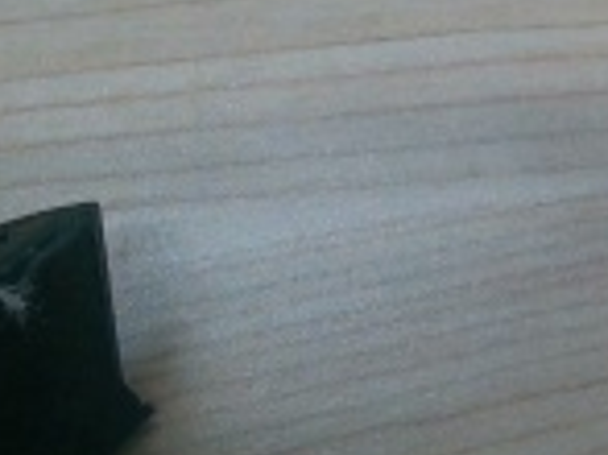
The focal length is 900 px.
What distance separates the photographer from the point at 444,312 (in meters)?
0.10

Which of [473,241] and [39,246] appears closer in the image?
[39,246]

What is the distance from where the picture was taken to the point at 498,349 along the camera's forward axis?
9.9 cm

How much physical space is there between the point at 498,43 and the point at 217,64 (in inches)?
1.45

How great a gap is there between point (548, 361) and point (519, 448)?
0.033 ft

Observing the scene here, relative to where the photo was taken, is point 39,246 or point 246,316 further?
point 246,316

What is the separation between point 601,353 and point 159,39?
0.07m

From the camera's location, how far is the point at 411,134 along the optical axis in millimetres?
112

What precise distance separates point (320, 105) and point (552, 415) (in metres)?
0.05

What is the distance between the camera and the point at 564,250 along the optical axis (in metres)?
0.10

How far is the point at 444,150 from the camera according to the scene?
110 millimetres

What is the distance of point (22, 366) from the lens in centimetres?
7.5

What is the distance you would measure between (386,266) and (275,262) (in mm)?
13

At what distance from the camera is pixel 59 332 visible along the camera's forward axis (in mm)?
80

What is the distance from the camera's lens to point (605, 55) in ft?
0.37

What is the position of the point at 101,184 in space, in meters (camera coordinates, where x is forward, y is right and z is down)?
(0.116, -0.024, -0.005)

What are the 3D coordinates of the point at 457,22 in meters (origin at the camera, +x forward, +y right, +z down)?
(0.118, 0.021, -0.027)

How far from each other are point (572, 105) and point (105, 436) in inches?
2.61

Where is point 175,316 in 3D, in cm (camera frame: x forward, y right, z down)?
(10.7, -1.4, 1.0)

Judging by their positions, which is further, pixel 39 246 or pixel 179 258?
pixel 179 258

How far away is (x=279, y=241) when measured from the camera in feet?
0.36
